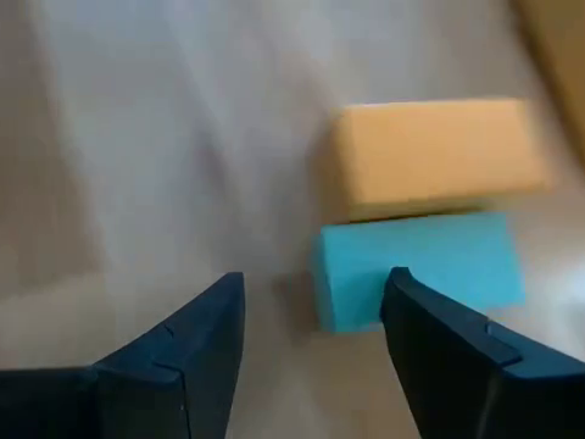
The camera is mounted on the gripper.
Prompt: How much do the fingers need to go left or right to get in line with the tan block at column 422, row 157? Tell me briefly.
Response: About 27 millimeters to the right.

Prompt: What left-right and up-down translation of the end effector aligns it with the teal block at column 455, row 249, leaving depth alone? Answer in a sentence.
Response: Move 39 millimeters to the right and 9 millimeters up.

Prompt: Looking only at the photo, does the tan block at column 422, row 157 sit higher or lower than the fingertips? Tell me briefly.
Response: In the photo, the tan block at column 422, row 157 appears higher than the fingertips.

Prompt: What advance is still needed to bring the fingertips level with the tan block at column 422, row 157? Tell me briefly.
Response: 7 millimeters from the fingertips.

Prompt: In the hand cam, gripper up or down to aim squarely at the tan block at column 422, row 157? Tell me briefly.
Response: Up, in the image.

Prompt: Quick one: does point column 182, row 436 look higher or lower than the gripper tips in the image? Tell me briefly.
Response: In the image, point column 182, row 436 appears lower than the gripper tips.

